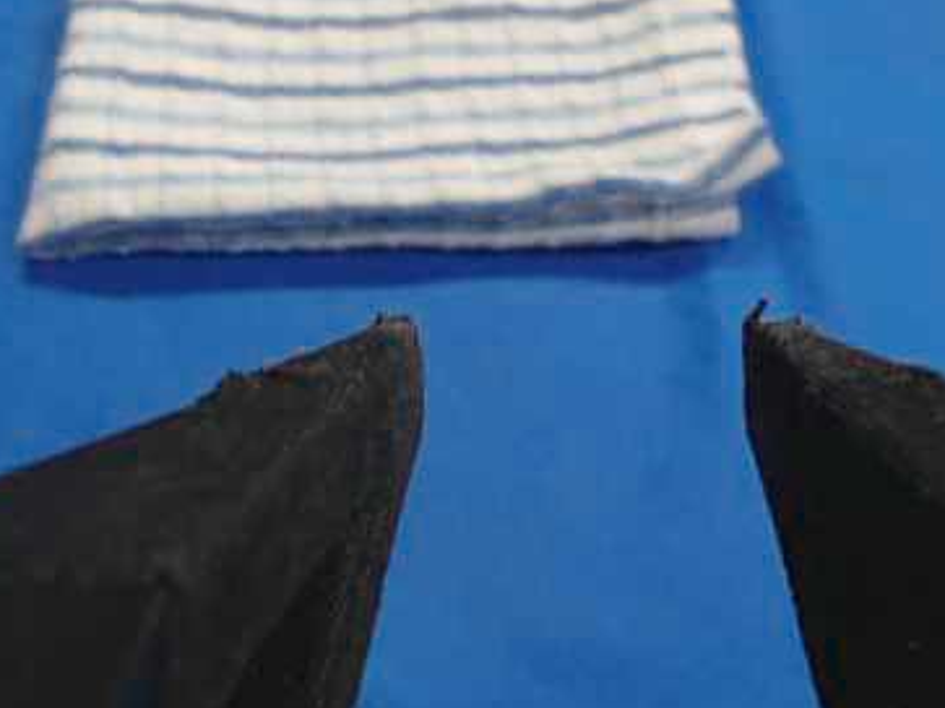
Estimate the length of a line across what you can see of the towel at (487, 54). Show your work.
Physical size ≈ 18.3 cm
Endpoints: (58, 75), (740, 43)
Apparent size = √((740 − 58)² + (75 − 43)²) = 683 px
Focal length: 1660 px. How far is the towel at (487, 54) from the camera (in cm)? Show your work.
Depth = focal length × physical size ÷ apparent size = 1660 × 18.3 ÷ 683 = 44.5 cm
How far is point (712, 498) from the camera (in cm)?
37.0
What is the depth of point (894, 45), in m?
0.49
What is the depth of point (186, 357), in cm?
39.4
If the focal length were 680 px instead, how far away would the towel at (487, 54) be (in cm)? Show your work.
Depth = focal length × physical size ÷ apparent size = 680 × 18.3 ÷ 683 = 18.2 cm
